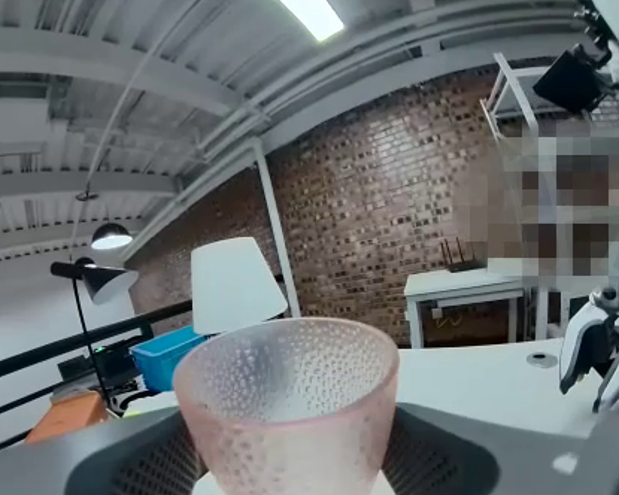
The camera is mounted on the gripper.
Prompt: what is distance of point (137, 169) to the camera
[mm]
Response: Maybe 2783 millimeters.

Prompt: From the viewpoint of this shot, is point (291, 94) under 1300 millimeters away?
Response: no

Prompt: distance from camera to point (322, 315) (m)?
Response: Maybe 2.374 meters.

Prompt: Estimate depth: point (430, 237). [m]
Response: I'd estimate 1.866 meters.

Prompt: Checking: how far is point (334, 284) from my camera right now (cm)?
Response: That's 229.8 centimeters.

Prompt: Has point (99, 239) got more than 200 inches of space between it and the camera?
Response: no

